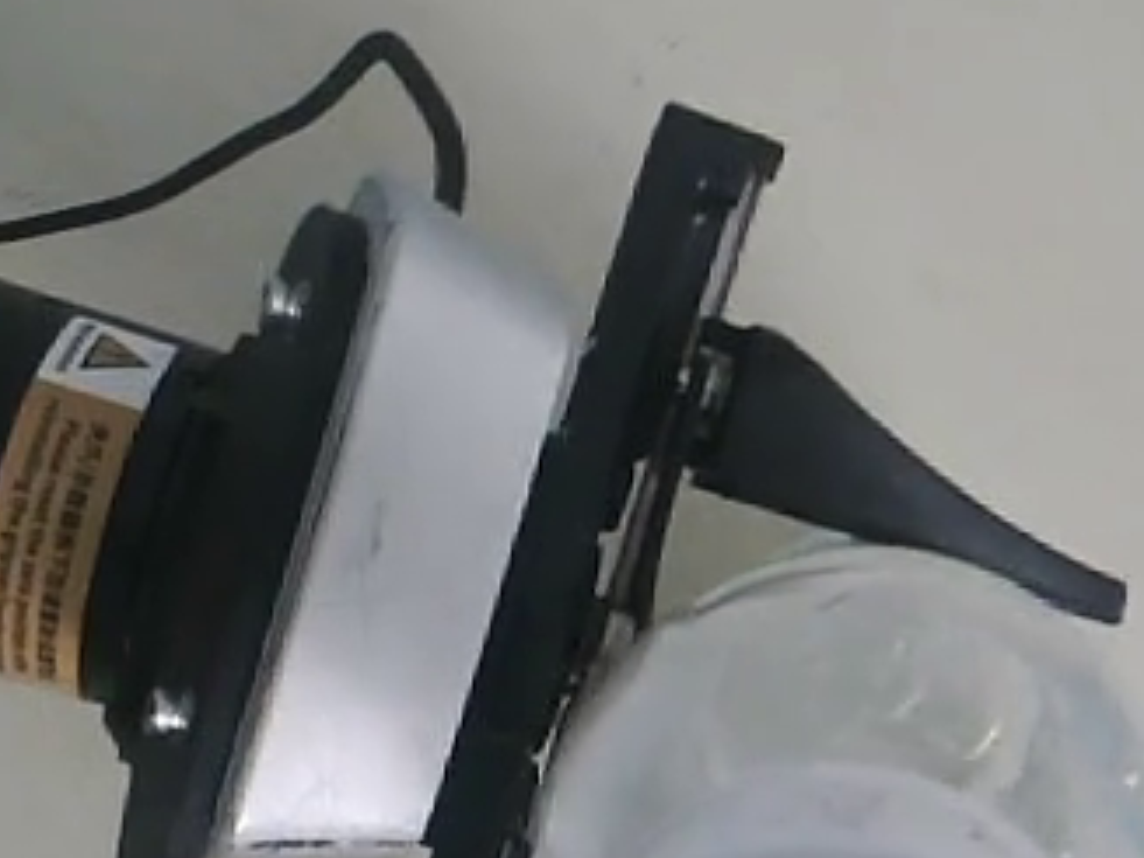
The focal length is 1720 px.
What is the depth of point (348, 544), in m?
0.177
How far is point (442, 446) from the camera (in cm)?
18.0
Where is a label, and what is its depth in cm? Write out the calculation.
Position in the image: (96, 386)
Edges: (12, 677), (110, 327)
Size in the image = √((110 − 12)² + (677 − 327)²) = 363 px
Real size ≈ 5.2 cm
Distance from the camera = focal length × real size / size in the image = 1720 × 5.2 / 363 = 24.6 cm
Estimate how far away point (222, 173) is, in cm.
40.7
